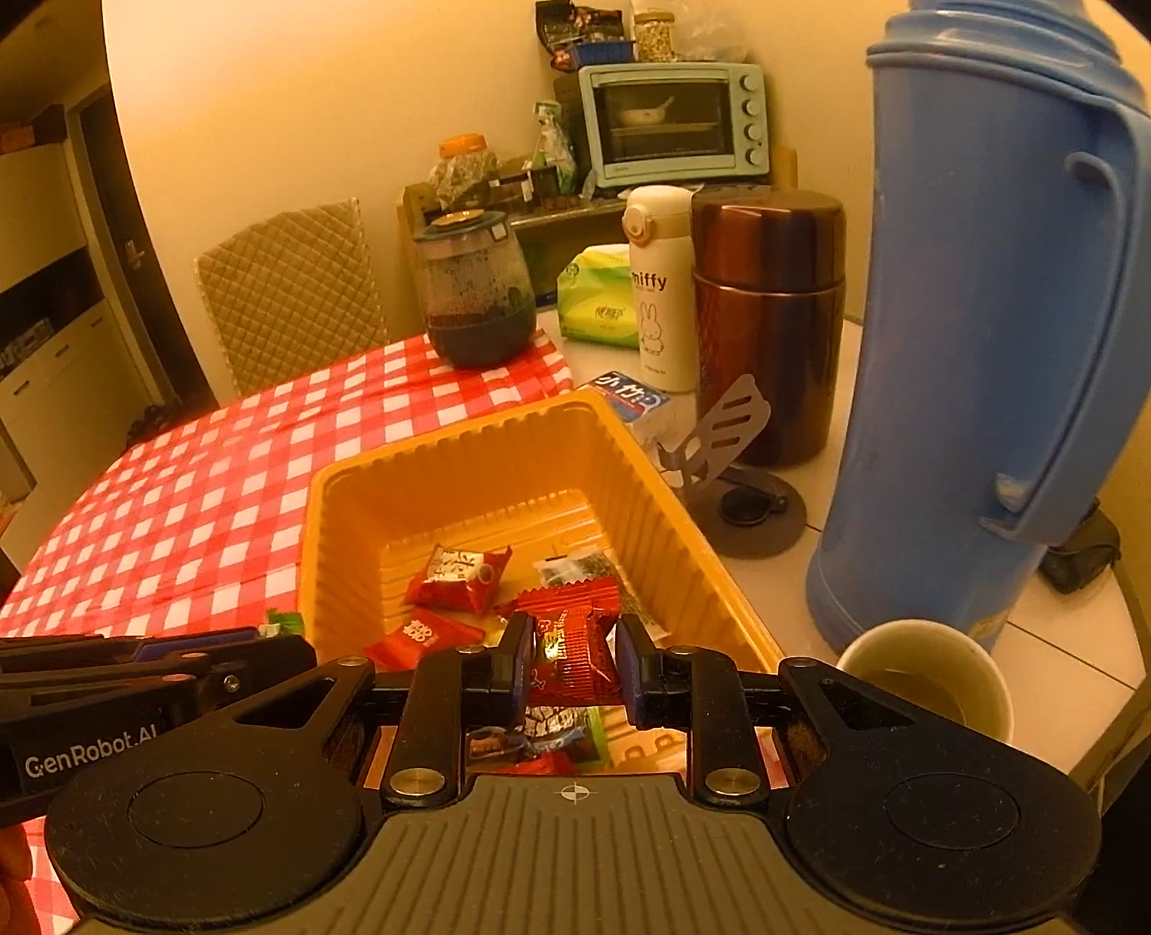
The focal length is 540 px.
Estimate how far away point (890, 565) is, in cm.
21.8
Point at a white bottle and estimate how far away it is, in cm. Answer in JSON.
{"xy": [657, 219], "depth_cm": 38.3}
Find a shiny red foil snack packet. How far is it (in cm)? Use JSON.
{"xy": [457, 579], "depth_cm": 30.7}
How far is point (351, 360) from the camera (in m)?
0.667
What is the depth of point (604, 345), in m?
0.582
